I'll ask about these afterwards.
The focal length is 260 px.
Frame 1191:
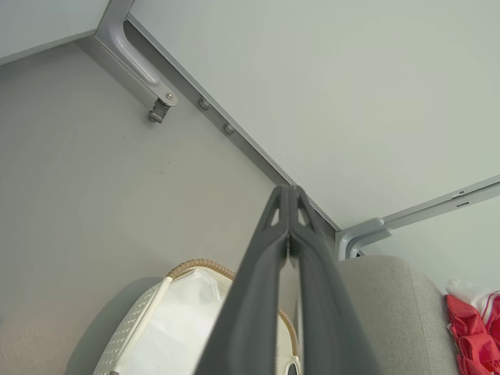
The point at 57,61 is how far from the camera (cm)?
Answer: approximately 53.9cm
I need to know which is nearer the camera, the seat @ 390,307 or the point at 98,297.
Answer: the point at 98,297
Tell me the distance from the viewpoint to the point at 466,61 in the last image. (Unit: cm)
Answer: approximately 48.0cm
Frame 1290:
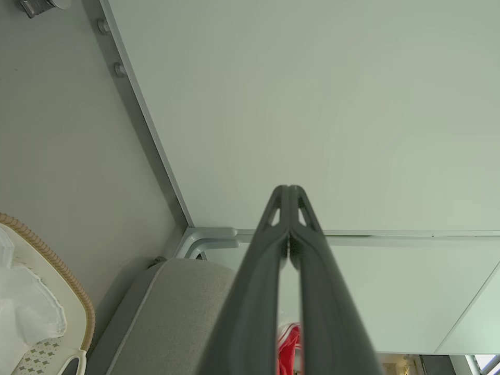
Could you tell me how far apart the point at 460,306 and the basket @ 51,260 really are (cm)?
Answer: approximately 132.2cm
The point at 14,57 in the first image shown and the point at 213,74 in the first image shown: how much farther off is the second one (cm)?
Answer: approximately 25.4cm
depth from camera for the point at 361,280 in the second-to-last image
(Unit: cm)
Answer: approximately 60.8cm
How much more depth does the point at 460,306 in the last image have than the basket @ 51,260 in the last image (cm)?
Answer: approximately 55.7cm
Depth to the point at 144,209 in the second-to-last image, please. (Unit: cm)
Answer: approximately 54.5cm
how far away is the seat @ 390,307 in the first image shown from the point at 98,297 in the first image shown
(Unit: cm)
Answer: approximately 56.3cm
